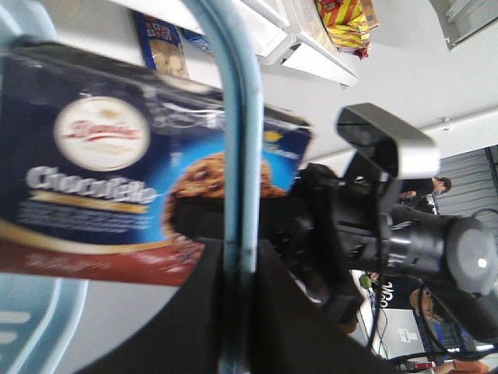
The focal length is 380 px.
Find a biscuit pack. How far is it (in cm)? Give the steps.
Position in the image: (107, 139)
Endpoints: (100, 279), (117, 62)
Apparent span = sqrt((117 - 100)^2 + (279 - 62)^2) = 218 px
True span: about 10.7 cm
Depth = focal length * true span / apparent span = 380 * 10.7 / 218 = 18.7 cm
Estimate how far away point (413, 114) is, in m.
1.247
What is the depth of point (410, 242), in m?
0.288
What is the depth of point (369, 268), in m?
0.282
